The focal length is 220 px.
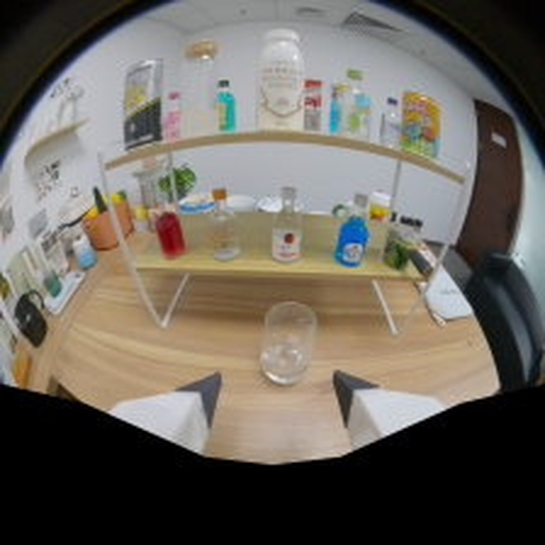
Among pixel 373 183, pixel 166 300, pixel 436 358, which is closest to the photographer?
pixel 436 358

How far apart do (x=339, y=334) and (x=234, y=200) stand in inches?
20.53

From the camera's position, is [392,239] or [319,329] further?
[319,329]

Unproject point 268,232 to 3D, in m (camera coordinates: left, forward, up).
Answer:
(0.006, 0.358, 0.071)

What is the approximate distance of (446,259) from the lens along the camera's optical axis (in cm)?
192.6

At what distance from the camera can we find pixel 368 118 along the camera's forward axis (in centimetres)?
16.6

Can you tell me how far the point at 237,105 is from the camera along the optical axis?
1.456 metres

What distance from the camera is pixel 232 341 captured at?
369 millimetres

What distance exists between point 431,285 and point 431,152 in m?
0.422

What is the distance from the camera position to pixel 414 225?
25.98 inches

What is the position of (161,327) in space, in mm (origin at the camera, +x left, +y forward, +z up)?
(221, 374, -106)

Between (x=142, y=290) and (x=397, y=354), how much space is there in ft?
1.567

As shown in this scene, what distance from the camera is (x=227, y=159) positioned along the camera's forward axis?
180.3 cm

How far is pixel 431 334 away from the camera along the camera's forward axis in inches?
14.25

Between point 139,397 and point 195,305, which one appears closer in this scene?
point 139,397

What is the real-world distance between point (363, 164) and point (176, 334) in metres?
2.109

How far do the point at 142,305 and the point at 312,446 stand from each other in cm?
44.8

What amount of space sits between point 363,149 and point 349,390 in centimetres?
20.8

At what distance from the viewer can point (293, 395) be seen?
290mm

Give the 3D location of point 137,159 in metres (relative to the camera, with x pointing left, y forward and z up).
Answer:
(0.157, 0.181, 0.133)

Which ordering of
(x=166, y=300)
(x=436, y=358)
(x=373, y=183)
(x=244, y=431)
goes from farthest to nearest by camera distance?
(x=373, y=183) → (x=166, y=300) → (x=436, y=358) → (x=244, y=431)

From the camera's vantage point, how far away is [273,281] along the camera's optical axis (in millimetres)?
502

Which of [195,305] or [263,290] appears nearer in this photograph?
[195,305]
